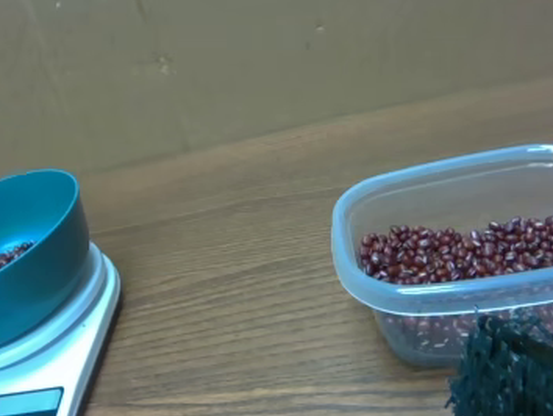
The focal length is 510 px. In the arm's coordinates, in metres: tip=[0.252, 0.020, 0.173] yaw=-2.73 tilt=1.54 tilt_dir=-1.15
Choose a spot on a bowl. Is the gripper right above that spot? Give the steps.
Bowl: pixel (24, 210)
Where the gripper would land: below the picture
Offset right in the picture ≈ -0.220 m
Offset up in the picture ≈ 0.318 m
Picture right, in the arm's axes = (cos(yaw), sin(yaw)) = (cos(-2.73), sin(-2.73)) = (-0.916, -0.400)
Picture up, in the arm's axes = (-sin(yaw), cos(yaw)) = (0.400, -0.916)
Move = offset right · picture right + offset up · picture up = -0.220 · (-0.916, -0.400) + 0.318 · (0.400, -0.916) = (0.329, -0.203) m
New position = tip + move = (0.252, 0.020) + (0.329, -0.203) = (0.581, -0.183) m
Distance to move = √(0.329² + (-0.203)²) = 0.387 m
Lined up (within 0.02 m)? 0.387 ≥ 0.02, so no
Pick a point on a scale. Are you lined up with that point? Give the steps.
Scale: pixel (24, 398)
Where the gripper would land: below the picture
Offset right in the picture ≈ -0.183 m
Offset up in the picture ≈ 0.154 m
Picture right, in the arm's axes = (cos(yaw), sin(yaw)) = (cos(-2.73), sin(-2.73)) = (-0.916, -0.400)
Picture up, in the arm's axes = (-sin(yaw), cos(yaw)) = (0.400, -0.916)
Move = offset right · picture right + offset up · picture up = -0.183 · (-0.916, -0.400) + 0.154 · (0.400, -0.916) = (0.229, -0.068) m
New position = tip + move = (0.252, 0.020) + (0.229, -0.068) = (0.481, -0.048) m
Distance to move = √(0.229² + (-0.068)²) = 0.239 m
Lined up (within 0.02 m)? 0.239 ≥ 0.02, so no
